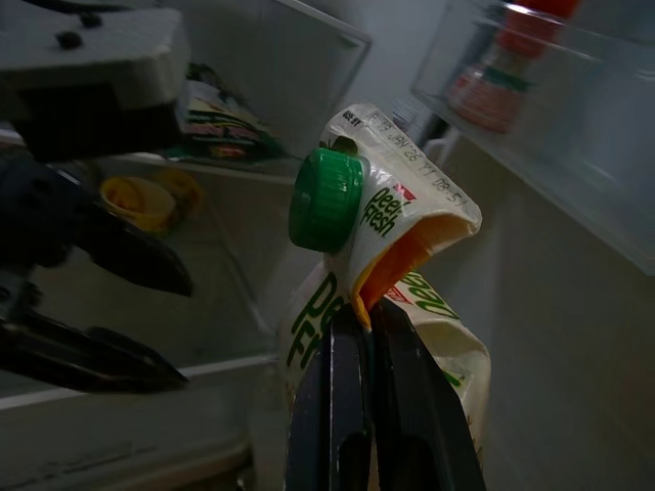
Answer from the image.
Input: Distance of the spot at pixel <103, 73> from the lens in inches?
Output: 4.2 in
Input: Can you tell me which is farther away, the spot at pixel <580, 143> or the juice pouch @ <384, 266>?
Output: The spot at pixel <580, 143>
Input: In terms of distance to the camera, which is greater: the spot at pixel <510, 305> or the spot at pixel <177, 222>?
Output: The spot at pixel <177, 222>
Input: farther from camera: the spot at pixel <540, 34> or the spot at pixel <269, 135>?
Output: The spot at pixel <269, 135>
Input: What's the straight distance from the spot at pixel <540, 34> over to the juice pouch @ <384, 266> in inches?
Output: 6.6 in
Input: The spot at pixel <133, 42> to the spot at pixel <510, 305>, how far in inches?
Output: 10.0 in
